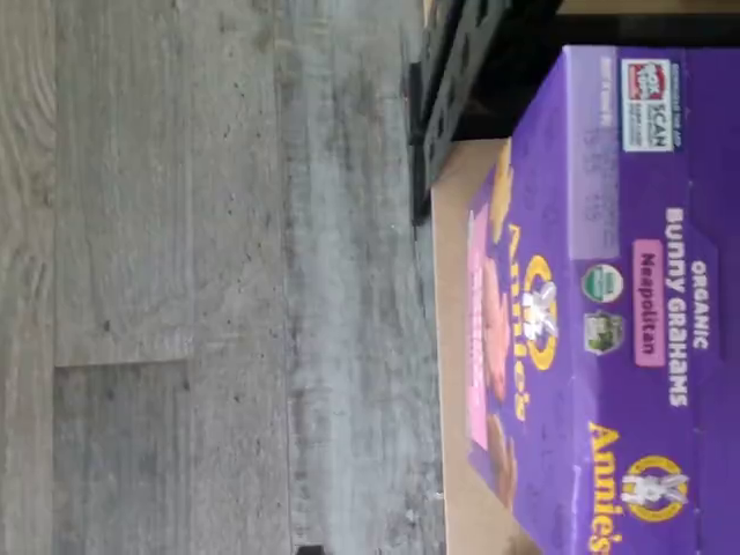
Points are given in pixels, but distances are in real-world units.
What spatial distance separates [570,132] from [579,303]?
4.5 cm

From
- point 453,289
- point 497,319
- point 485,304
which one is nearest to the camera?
point 497,319

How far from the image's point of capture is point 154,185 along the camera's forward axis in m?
0.45

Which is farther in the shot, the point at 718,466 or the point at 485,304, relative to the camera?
the point at 485,304

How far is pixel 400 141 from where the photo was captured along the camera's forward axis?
0.47m

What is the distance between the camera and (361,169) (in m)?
0.46

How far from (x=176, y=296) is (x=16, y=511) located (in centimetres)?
15.8

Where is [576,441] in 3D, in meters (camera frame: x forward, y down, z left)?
(0.175, 0.038, -0.049)

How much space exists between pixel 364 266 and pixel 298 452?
0.409ft

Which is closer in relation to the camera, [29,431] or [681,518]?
[681,518]

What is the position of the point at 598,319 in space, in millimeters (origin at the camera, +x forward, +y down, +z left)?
(176, 7, -55)

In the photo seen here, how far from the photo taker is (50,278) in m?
0.44

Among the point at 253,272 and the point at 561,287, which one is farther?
the point at 253,272

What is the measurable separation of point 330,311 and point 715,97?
29.7cm

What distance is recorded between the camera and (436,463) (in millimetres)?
439

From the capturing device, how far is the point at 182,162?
1.492 feet

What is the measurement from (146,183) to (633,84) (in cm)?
34.6

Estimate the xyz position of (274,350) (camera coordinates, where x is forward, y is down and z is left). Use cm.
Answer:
(44.2, 3.9, 6.7)

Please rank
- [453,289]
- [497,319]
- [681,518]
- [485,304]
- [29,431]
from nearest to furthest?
[681,518]
[497,319]
[485,304]
[453,289]
[29,431]

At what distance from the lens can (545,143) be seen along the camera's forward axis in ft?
0.66

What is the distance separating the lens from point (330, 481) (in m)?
0.43

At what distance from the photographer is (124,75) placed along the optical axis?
46.0cm

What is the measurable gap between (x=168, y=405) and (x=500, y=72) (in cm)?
27.7
